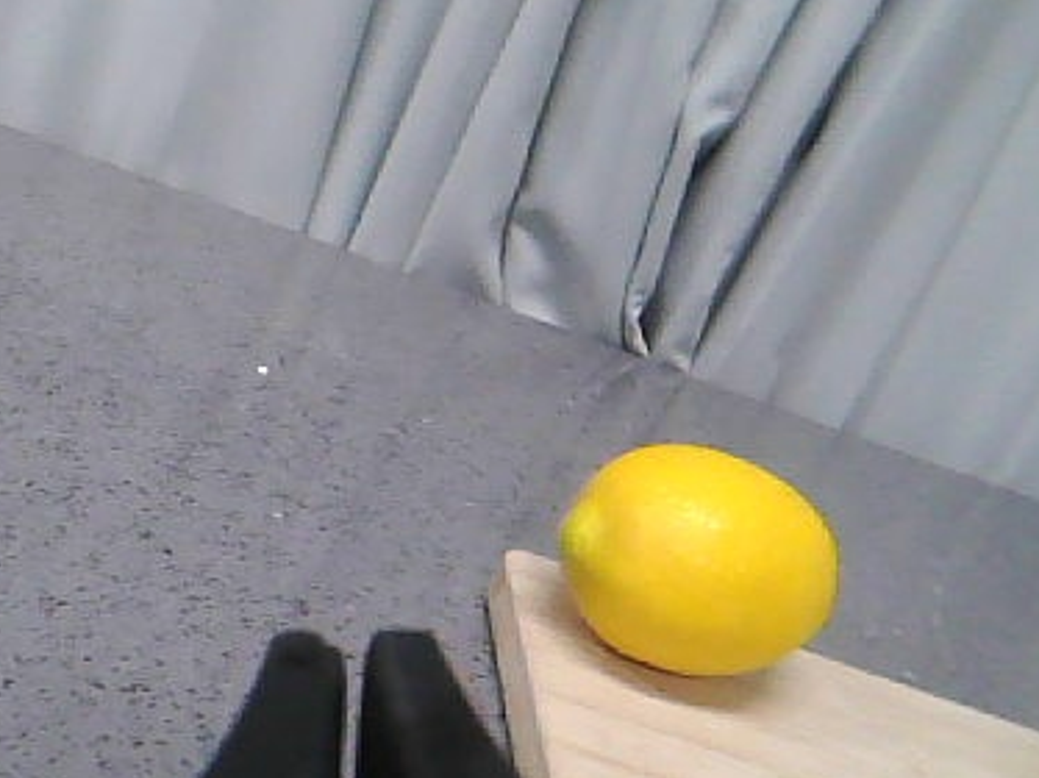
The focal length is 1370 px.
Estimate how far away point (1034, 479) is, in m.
0.81
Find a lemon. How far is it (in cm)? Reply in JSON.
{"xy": [704, 557], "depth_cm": 35.8}
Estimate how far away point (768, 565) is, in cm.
36.5
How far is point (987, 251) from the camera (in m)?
0.79
